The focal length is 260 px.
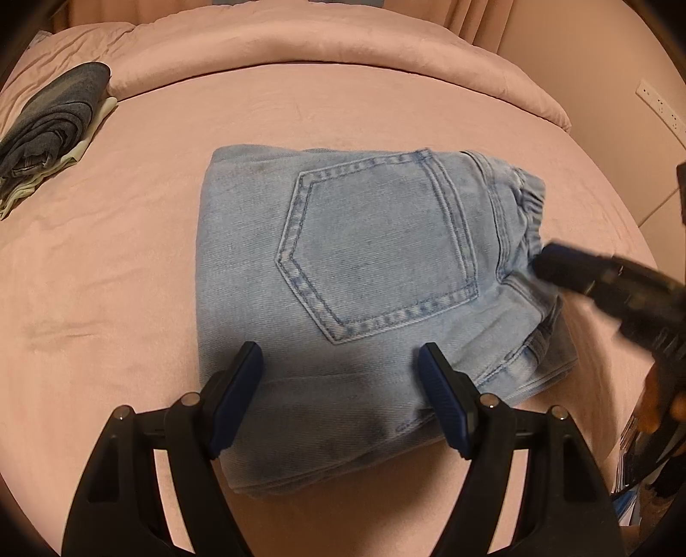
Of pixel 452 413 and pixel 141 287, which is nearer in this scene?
pixel 452 413

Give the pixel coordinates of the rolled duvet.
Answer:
(343, 43)

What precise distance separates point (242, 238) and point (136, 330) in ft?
0.230

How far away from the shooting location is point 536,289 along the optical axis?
0.366 feet

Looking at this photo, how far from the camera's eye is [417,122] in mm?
238

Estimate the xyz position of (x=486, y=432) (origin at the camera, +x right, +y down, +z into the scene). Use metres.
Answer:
(0.038, 0.040, 0.055)

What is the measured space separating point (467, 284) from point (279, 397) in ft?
0.300

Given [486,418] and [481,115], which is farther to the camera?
[481,115]

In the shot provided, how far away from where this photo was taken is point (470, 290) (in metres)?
0.110

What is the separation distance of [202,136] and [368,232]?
0.188 metres

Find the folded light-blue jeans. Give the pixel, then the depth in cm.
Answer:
(364, 274), 10.5 cm

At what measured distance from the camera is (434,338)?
0.341 ft

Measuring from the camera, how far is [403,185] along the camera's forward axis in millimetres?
110

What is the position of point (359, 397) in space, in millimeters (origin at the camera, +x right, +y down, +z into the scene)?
(6, 42, 90)

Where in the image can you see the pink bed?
[106, 277]

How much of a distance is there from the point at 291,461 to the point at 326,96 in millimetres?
320

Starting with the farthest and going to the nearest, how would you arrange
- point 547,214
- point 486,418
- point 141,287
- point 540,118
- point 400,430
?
point 540,118
point 547,214
point 141,287
point 400,430
point 486,418

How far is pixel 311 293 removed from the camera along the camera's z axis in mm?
102

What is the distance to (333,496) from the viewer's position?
83mm

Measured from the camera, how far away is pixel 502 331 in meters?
0.105
